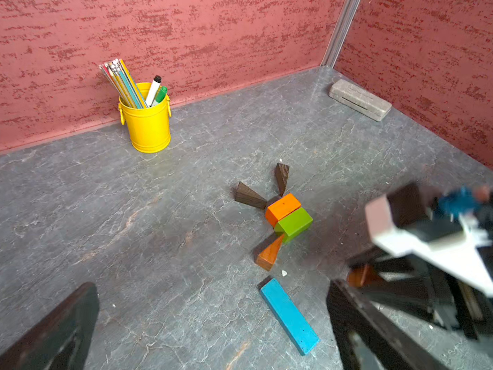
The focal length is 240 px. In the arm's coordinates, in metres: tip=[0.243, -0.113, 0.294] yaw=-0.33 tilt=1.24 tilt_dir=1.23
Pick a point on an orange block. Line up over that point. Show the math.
Orange block: at (282, 207)
Spot straight below the gripper: (202, 367)
Offset right in the image ≈ 0.140 m
Offset up in the image ≈ 0.212 m
Image right, in the arm's axes = (cos(yaw), sin(yaw)) = (cos(-0.33), sin(-0.33)) = (0.946, -0.324)
Image up, in the arm's axes = (-sin(yaw), cos(yaw)) = (0.324, 0.946)
Move = offset right × image right + offset up × image up = 0.140 × (0.946, -0.324) + 0.212 × (0.324, 0.946) = (0.201, 0.155) m
Target = tip + move = (0.243, -0.113) + (0.201, 0.155) = (0.444, 0.042) m
Distance to move = √(0.201² + 0.155²) = 0.254 m
Lined up before moving (within 0.02 m)? 0.254 ≥ 0.02, so no
